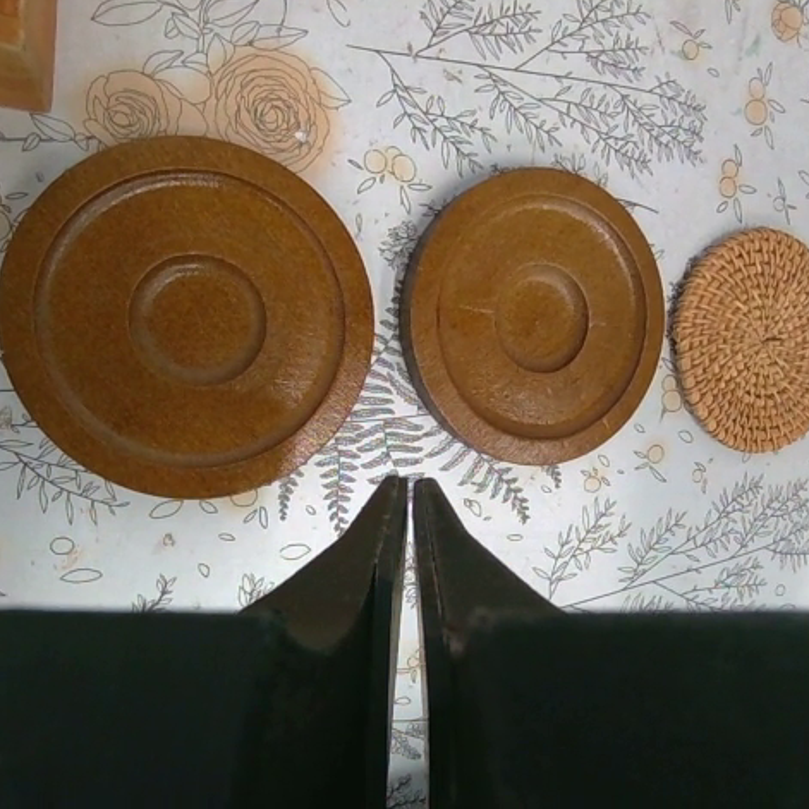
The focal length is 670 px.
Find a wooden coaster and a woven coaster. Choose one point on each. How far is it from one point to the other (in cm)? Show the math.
Wooden coaster: pixel (184, 306), depth ~ 20.3 cm
Woven coaster: pixel (760, 318), depth ~ 29.4 cm
Gap across the image ~ 22.2 cm
Depth gap = 29.4 - 20.3 = 9.1 cm
Distance = sqrt(gap across the image**2 + depth gap**2) = sqrt(22.2**2 + 9.1**2) = 24.0 cm
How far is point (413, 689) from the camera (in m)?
0.25
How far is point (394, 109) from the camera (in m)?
0.23
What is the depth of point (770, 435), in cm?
29.9
